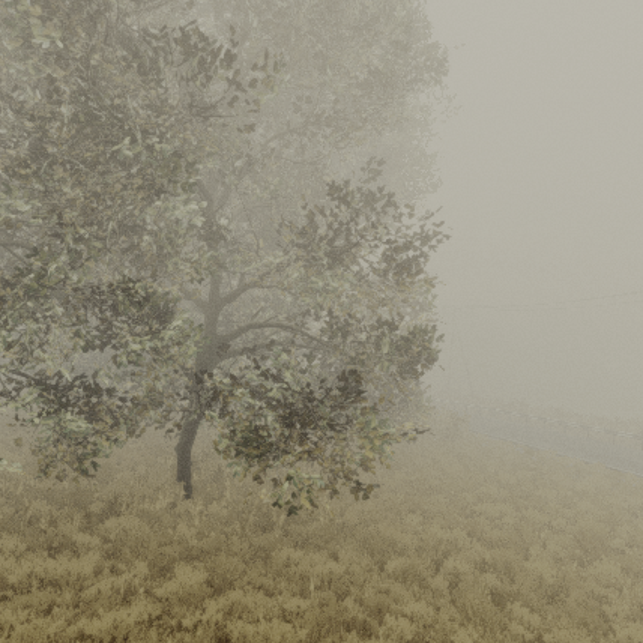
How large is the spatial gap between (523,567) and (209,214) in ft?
32.6

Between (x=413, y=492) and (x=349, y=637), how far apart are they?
7904 mm

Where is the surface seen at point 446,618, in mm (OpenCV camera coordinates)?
(1789, 4217, 6861)

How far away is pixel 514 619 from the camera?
7.51 metres

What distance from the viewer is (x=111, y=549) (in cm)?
934

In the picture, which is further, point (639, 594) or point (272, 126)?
point (272, 126)

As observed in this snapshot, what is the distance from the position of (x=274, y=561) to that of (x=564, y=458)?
54.9 ft

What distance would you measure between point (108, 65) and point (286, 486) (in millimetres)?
7606

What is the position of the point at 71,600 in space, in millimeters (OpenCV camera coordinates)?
(-3731, 4165, 7286)

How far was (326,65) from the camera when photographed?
1081cm

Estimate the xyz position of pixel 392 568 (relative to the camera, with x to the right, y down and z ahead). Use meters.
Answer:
(1.31, 4.50, 8.78)

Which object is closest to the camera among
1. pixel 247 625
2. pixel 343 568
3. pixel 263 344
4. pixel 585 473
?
pixel 247 625

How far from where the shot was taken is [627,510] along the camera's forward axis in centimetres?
1362

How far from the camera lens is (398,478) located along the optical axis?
615 inches

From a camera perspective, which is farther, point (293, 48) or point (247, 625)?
point (293, 48)

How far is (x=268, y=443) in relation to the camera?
9.14 metres

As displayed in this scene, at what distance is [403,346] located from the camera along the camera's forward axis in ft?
37.7

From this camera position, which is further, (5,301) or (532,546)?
(532,546)

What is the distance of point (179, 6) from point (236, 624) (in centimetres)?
1308

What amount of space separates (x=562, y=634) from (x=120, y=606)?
634 cm

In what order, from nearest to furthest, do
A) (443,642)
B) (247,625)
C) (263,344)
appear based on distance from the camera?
1. (247,625)
2. (443,642)
3. (263,344)

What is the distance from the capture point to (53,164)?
24.2 feet
